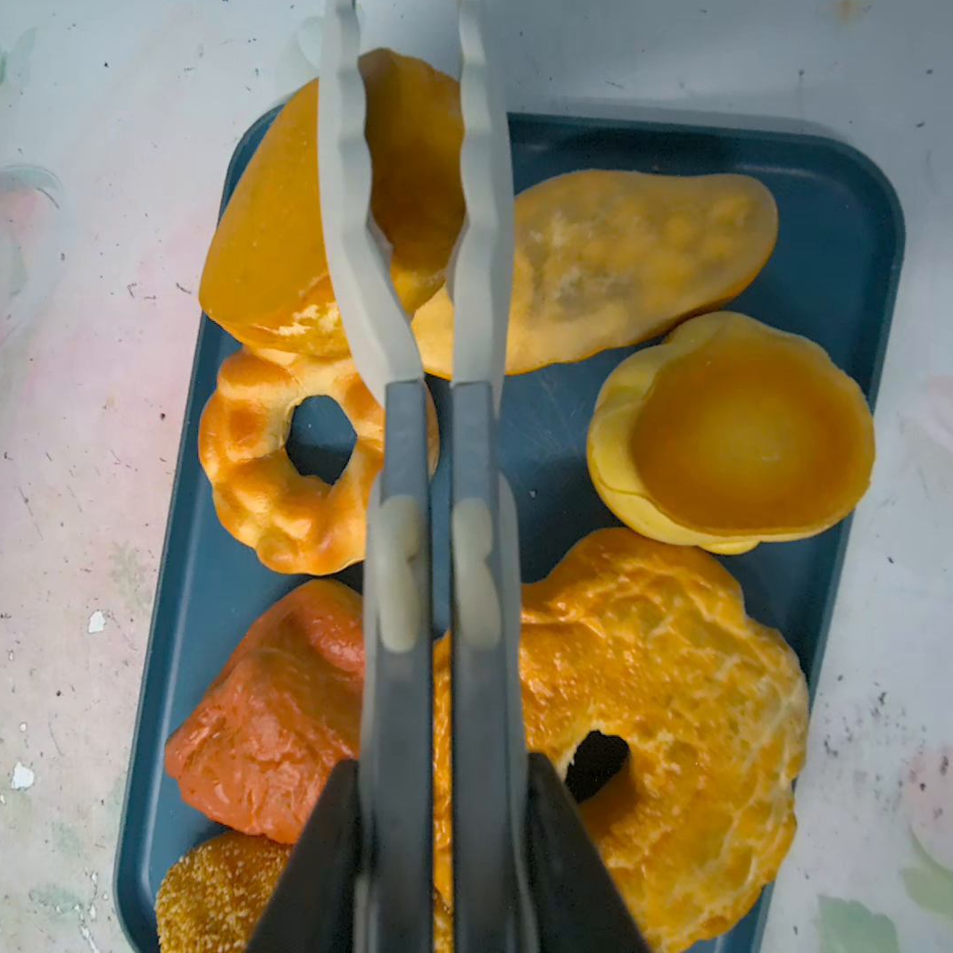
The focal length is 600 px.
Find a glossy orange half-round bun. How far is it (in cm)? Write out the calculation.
Position in the image: (732, 449)
Opposite edges: (596, 405), (872, 464)
Span in the image = √((872 − 596)² + (464 − 405)²) = 282 px
Physical span ≈ 8.7 cm
Depth = focal length × physical span ÷ span in the image = 600 × 8.7 ÷ 282 = 18.5 cm
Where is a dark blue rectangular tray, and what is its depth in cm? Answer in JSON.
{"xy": [821, 293], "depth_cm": 21.7}
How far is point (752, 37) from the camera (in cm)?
22.8
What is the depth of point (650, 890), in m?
0.190
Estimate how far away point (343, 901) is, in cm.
6.8
